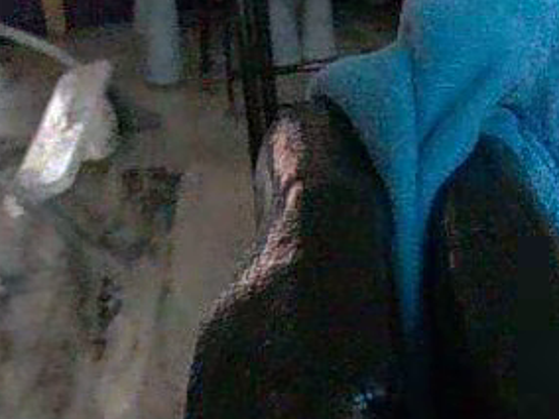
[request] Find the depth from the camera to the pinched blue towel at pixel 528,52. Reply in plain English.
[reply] Maybe 0.085 m.
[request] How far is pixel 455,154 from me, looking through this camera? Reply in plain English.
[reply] Estimated at 0.076 m.
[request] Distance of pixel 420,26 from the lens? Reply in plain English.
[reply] Approximately 0.085 m.
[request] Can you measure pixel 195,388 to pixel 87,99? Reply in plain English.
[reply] My estimate is 1.148 m.
